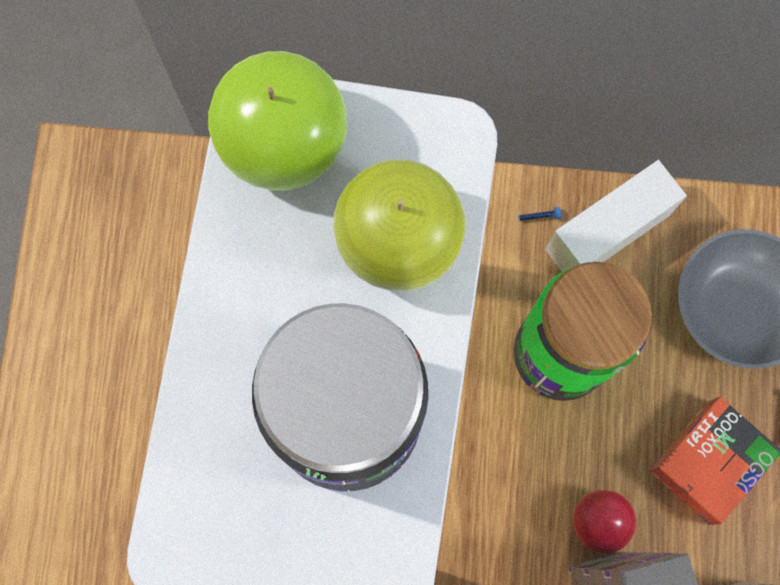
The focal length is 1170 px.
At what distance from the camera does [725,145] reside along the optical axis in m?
1.418

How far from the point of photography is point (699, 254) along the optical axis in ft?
2.752

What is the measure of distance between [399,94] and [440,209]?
96 mm

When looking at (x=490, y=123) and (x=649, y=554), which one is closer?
(x=490, y=123)

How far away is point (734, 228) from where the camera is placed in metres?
0.868

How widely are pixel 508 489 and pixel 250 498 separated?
12.21 inches

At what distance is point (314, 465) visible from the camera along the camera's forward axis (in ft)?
1.475

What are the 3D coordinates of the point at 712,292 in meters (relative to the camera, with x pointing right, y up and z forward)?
(0.237, 0.000, 0.853)

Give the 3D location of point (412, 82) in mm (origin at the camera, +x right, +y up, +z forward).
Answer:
(25, 237, 1316)

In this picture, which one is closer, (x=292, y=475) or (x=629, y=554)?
(x=292, y=475)

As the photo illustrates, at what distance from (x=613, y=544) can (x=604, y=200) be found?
9.33 inches

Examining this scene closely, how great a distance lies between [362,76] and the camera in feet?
4.305

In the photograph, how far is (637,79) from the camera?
1.252 m

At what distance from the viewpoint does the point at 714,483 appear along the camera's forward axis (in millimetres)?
797

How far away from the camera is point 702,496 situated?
0.795 m

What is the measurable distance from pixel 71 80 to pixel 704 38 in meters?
1.014

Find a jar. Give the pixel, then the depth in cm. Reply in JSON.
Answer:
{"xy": [582, 331], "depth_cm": 69.7}

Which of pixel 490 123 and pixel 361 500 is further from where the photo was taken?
pixel 490 123
